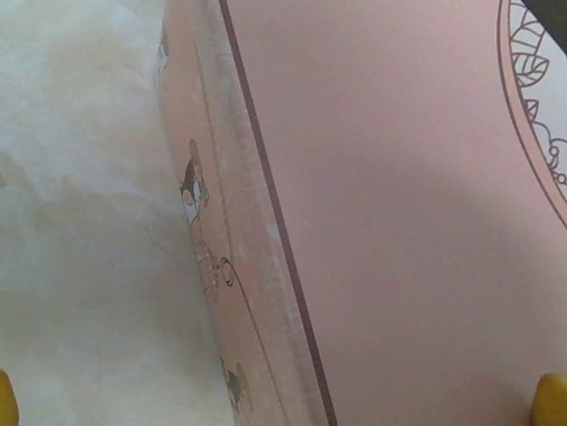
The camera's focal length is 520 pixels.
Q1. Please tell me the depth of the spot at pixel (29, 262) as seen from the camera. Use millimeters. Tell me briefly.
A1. I'd estimate 153 millimetres.

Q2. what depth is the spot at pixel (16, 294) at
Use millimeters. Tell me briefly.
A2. It's roughly 150 millimetres from the lens.

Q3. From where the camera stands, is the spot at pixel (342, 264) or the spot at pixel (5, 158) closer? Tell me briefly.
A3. Should be the spot at pixel (342, 264).

